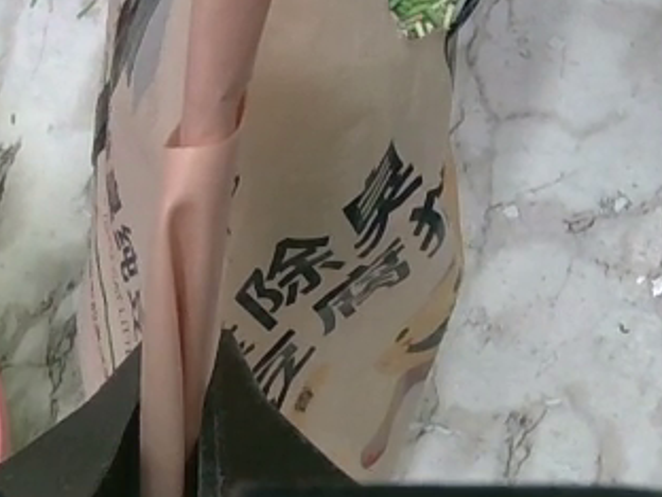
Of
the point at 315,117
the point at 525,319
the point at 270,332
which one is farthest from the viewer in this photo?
the point at 525,319

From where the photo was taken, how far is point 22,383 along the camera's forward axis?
0.364m

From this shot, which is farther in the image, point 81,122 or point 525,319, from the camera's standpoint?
point 81,122

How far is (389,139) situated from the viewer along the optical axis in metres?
0.163

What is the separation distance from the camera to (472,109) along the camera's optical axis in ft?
1.273

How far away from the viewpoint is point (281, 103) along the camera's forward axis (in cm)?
13.5

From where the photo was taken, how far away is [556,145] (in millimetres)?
383

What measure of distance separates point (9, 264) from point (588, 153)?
268 mm

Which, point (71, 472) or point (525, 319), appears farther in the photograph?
point (525, 319)

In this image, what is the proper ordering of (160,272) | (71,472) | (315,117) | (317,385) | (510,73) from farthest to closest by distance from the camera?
1. (510,73)
2. (317,385)
3. (315,117)
4. (160,272)
5. (71,472)

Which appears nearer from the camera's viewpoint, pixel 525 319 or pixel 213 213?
pixel 213 213

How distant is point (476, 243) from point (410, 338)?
143mm

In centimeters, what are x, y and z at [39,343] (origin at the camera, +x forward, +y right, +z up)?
(36.8, -13.3, -4.3)

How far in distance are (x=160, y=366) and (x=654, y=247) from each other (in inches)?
12.34

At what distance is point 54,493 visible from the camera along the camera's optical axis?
0.074 meters

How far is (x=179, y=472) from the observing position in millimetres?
98

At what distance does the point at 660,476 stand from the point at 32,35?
0.349m

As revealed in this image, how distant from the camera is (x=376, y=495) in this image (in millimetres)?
34

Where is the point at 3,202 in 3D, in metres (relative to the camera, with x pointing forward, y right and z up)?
(0.384, -0.158, 0.022)

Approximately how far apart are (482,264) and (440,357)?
0.045 meters

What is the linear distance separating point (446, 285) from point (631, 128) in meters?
0.192

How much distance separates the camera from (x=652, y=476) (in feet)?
1.150

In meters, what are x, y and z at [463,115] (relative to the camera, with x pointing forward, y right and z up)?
(0.388, 0.059, 0.060)
